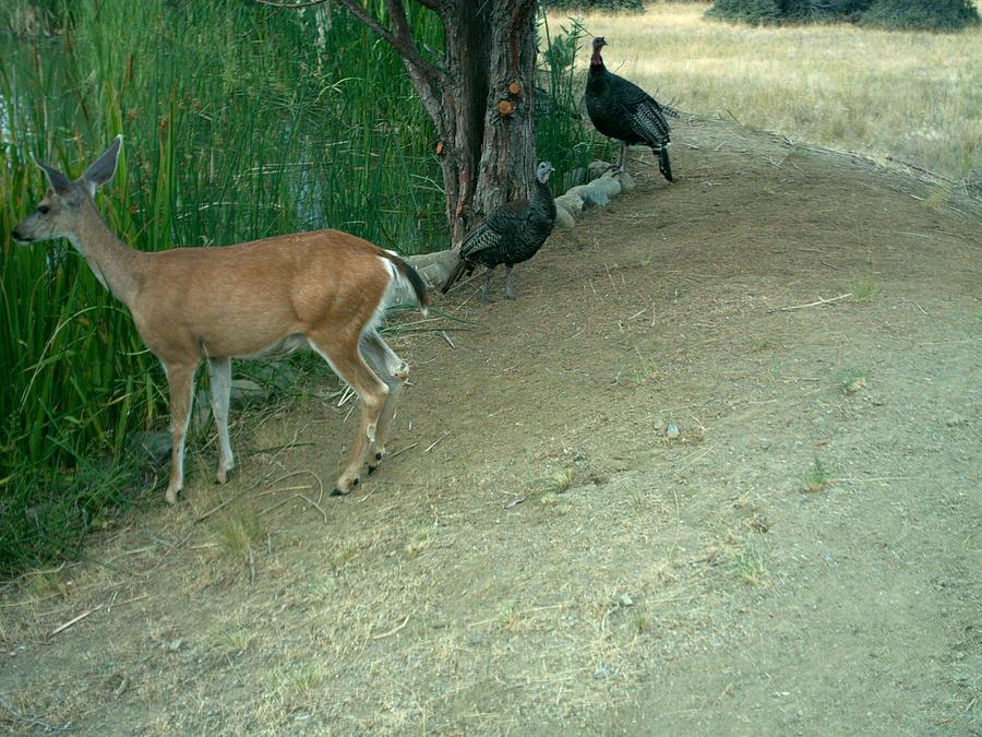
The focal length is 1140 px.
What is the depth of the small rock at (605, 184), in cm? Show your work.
Opposite edges: (589, 182), (621, 191)
Real size ≈ 24.6 cm
Apparent size = √((621 − 589)² + (191 − 182)²) = 33 px
Depth = focal length × real size / apparent size = 1140 × 24.6 / 33 = 849.8 cm
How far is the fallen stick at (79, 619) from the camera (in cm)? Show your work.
Opposite edges: (49, 635), (102, 604)
Real size ≈ 24.1 cm
Apparent size = √((102 − 49)² + (635 − 604)²) = 61 px
Depth = focal length × real size / apparent size = 1140 × 24.1 / 61 = 450.4 cm
